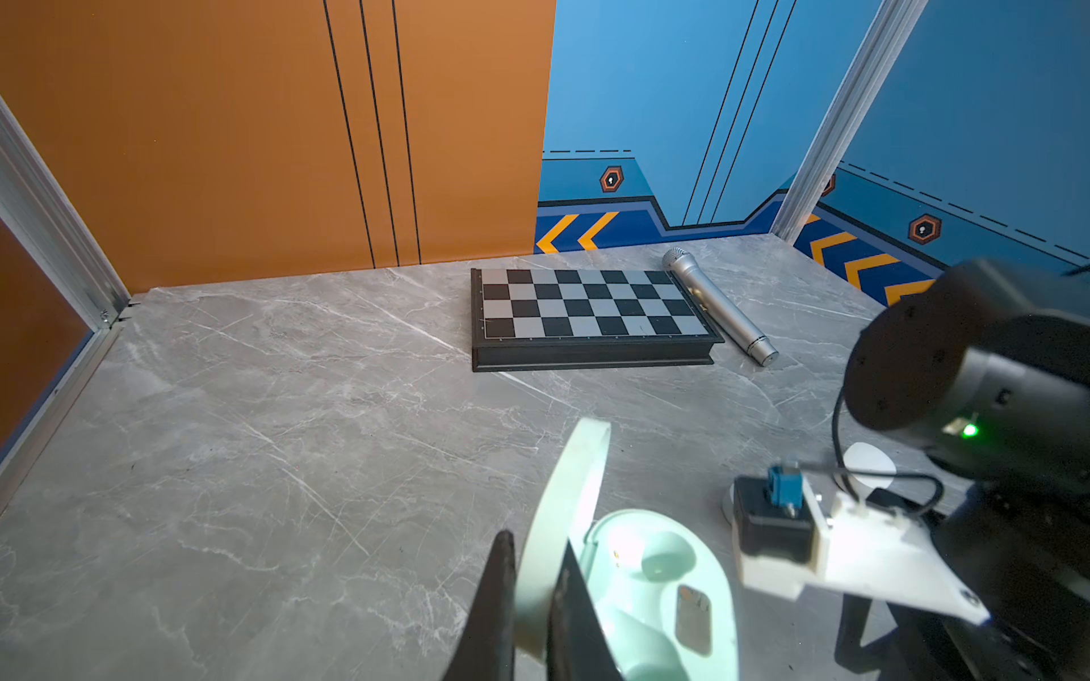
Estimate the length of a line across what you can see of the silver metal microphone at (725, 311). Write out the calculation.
Actual size ≈ 23.0 cm
Edges: (668, 250), (773, 361)
Apparent size = √((773 − 668)² + (361 − 250)²) = 153 px
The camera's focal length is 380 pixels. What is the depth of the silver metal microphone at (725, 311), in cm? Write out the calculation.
Depth = focal length × actual size ÷ apparent size = 380 × 23.0 ÷ 153 = 57.1 cm
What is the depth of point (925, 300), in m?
0.157
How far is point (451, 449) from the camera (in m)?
0.381
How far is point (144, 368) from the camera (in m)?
0.419
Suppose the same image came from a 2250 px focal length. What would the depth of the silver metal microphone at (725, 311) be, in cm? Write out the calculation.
Depth = focal length × actual size ÷ apparent size = 2250 × 23.0 ÷ 153 = 338.2 cm
